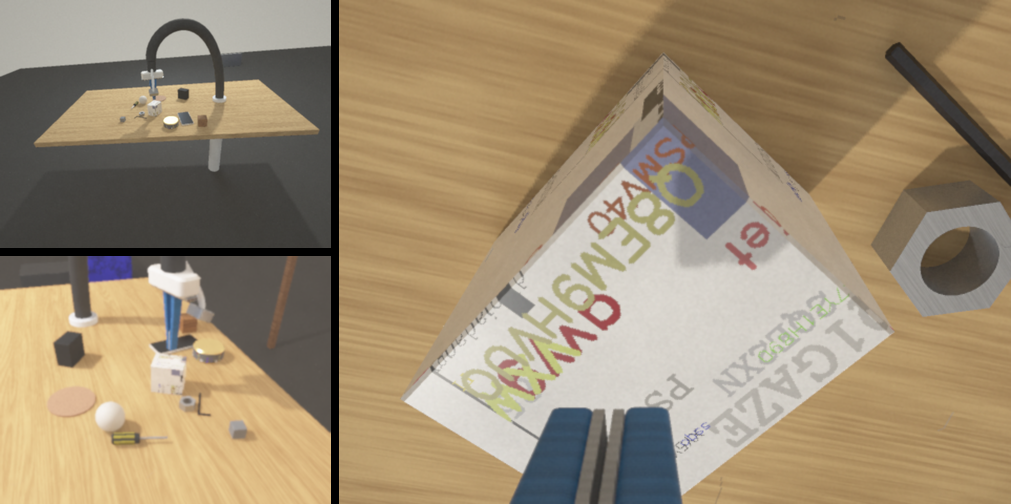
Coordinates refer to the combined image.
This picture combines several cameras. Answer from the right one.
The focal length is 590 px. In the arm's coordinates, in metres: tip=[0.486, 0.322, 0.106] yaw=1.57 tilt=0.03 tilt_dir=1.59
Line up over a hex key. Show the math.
Hex key: pixel (949, 110)
Going straight down, the gripper lands at: (625, 332)
Gap right in the image ≈ 0.082 m
Gap up in the image ≈ 0.022 m
Image right, in the arm's axes = (cos(yaw), sin(yaw)) = (cos(1.57), sin(1.57)) = (0.001, 1.000)
Image up, in the arm's axes = (-sin(yaw), cos(yaw)) = (-1.000, 0.001)
Move = gap right · image right + gap up · image up = 0.082 · (0.001, 1.000) + 0.022 · (-1.000, 0.001) = (-0.022, 0.082) m
New position = tip + move = (0.486, 0.322) + (-0.022, 0.082) = (0.464, 0.404) m
Distance to move = √((-0.022)² + 0.082²) = 0.085 m
Lined up to begin with (within 0.02 m)? 0.085 ≥ 0.02, so no
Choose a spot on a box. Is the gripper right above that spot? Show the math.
Box: pixel (653, 291)
Going straight down, the gripper lands at: (625, 332)
Gap right in the image ≈ 0.005 m
Gap up in the image ≈ 0.008 m
Image right, in the arm's axes = (cos(yaw), sin(yaw)) = (cos(1.57), sin(1.57)) = (0.001, 1.000)
Image up, in the arm's axes = (-sin(yaw), cos(yaw)) = (-1.000, 0.001)
Move = gap right · image right + gap up · image up = 0.005 · (0.001, 1.000) + 0.008 · (-1.000, 0.001) = (-0.008, 0.005) m
New position = tip + move = (0.486, 0.322) + (-0.008, 0.005) = (0.478, 0.327) m
Distance to move = √((-0.008)² + 0.005²) = 0.009 m
Lined up (within 0.02 m)? 0.009 < 0.02, so yes
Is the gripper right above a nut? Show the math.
Nut: pixel (965, 270)
Going straight down, the gripper lands at: (625, 332)
Gap right in the image ≈ 0.093 m
Gap up in the image ≈ -0.023 m, after correcting for the viewing angle (in raw pixels, the point is above the landing spot)
Image right, in the arm's axes = (cos(yaw), sin(yaw)) = (cos(1.57), sin(1.57)) = (0.001, 1.000)
Image up, in the arm's axes = (-sin(yaw), cos(yaw)) = (-1.000, 0.001)
Move = gap right · image right + gap up · image up = 0.093 · (0.001, 1.000) + (-0.023) · (-1.000, 0.001) = (0.023, 0.093) m
New position = tip + move = (0.486, 0.322) + (0.023, 0.093) = (0.509, 0.415) m
Distance to move = √(0.023² + 0.093²) = 0.096 m
Lined up (within 0.02 m)? 0.096 ≥ 0.02, so no
